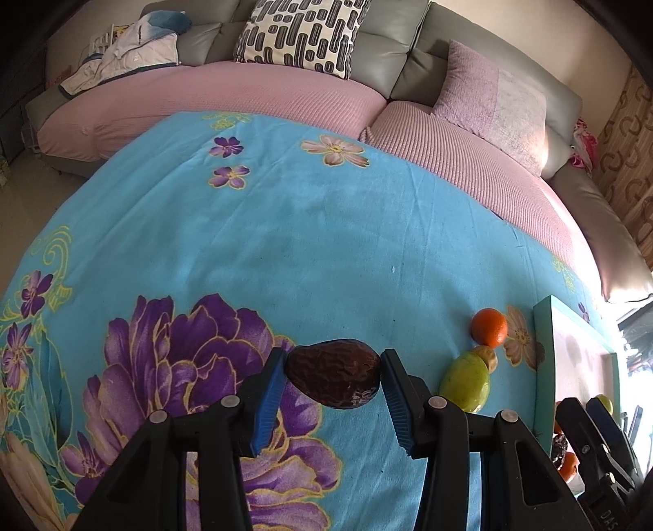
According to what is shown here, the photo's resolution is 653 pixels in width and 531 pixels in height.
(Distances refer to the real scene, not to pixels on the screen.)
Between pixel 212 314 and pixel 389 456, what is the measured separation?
0.487ft

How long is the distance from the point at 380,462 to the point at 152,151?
38.4 cm

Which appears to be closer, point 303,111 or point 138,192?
point 138,192

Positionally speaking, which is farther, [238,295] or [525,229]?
[525,229]

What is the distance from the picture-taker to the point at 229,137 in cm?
25.4

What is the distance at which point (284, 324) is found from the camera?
0.531ft

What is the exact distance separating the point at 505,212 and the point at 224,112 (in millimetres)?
497

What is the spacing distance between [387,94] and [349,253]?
0.815m

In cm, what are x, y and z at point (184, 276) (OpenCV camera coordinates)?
(-10.6, -0.9, 15.9)

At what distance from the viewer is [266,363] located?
0.326 ft

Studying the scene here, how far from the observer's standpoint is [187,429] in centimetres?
6.3

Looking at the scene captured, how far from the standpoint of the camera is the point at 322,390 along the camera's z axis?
0.101m

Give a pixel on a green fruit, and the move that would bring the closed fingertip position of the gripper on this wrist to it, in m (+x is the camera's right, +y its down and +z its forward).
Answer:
(466,386), offset (0.089, 0.030, 0.007)

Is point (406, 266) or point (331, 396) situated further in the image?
point (406, 266)

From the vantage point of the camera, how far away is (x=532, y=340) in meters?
0.210

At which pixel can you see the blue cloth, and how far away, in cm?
[286, 229], 20.3 cm

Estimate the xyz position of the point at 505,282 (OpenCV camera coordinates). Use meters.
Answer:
(0.204, -0.007, 0.242)

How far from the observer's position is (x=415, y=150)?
373 mm

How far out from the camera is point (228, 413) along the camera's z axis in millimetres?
68
